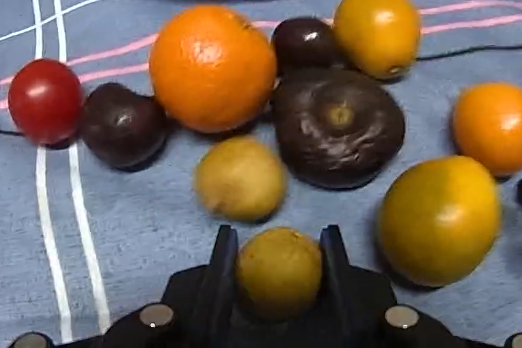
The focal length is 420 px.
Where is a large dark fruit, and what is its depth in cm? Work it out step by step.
Pixel: (339, 126)
Edges: (275, 128), (404, 128)
Apparent size = 404 − 275 = 129 px
Actual size ≈ 4.5 cm
Depth = focal length × actual size / apparent size = 420 × 4.5 / 129 = 14.7 cm
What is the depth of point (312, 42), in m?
0.159
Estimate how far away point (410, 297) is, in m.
0.122
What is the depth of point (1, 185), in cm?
13.1
